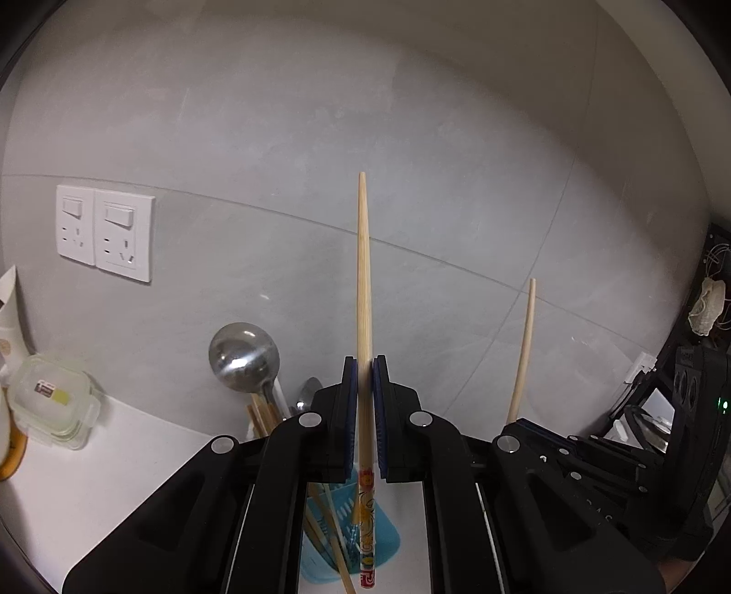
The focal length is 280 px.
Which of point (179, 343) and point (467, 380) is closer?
point (179, 343)

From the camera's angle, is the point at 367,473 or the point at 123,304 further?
the point at 123,304

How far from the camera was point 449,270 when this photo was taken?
25.8 cm

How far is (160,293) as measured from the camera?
23.4 cm

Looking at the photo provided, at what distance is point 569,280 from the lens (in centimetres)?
28.0

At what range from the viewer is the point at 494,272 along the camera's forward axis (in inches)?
10.37

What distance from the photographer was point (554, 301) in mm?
291

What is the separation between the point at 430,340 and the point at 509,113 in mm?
246

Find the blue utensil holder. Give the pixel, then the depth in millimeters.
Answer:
[384,539], 205 millimeters

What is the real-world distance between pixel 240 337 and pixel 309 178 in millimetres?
142

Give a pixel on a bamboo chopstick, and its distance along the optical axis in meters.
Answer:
(363, 283), 0.146 meters

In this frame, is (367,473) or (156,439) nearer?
(367,473)

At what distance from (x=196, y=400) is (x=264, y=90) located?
0.357m

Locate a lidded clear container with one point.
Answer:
[50,402]

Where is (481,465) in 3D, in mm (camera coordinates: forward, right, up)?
(65, 34, -47)

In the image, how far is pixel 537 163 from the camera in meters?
0.214

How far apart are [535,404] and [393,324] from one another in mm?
322

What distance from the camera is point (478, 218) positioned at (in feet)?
0.776

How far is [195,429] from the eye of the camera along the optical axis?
33.3cm

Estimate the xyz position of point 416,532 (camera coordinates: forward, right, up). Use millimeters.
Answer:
(301, 79, -338)
